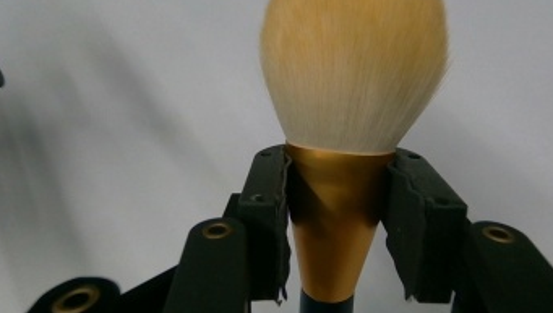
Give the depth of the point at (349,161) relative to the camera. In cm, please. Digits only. 7.6
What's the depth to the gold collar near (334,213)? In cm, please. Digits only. 8.2
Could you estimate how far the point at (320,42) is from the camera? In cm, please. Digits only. 6.7
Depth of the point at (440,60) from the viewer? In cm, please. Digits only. 7.1
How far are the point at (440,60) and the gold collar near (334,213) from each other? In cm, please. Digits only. 4.0
